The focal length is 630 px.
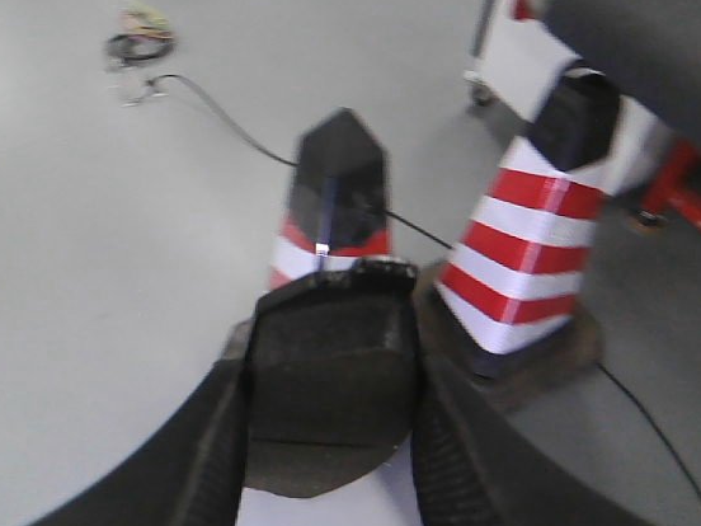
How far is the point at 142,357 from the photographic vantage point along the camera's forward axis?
128.5 centimetres

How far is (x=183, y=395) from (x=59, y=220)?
59.1 cm

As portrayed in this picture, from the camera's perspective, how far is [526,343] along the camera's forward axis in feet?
4.151

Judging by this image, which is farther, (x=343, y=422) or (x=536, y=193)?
(x=536, y=193)

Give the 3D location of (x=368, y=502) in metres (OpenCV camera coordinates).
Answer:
(0.033, 0.431, 1.146)

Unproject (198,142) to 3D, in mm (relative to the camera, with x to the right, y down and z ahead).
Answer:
(-422, -335, 1731)

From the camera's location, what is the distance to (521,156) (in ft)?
3.318

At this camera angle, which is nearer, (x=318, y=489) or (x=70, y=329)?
(x=318, y=489)

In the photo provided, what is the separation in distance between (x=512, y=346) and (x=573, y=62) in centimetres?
56.3

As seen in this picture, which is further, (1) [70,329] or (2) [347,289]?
(1) [70,329]

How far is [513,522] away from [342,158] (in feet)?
2.357

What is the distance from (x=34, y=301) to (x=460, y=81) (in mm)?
1390

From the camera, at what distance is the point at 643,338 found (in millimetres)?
1407

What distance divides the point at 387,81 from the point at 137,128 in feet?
2.564

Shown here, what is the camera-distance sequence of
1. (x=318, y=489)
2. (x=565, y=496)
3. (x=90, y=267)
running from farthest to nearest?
(x=90, y=267)
(x=318, y=489)
(x=565, y=496)

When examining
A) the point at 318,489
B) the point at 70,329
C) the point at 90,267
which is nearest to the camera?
the point at 318,489

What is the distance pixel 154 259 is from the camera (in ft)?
4.764

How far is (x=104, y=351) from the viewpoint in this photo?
1.287m

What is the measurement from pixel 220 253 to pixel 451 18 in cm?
134.5

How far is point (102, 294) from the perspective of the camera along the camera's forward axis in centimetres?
137.8

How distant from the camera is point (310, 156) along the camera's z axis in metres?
0.798

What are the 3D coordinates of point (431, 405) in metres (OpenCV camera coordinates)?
(0.014, 0.025, 0.111)

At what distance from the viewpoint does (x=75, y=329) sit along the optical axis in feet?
4.312
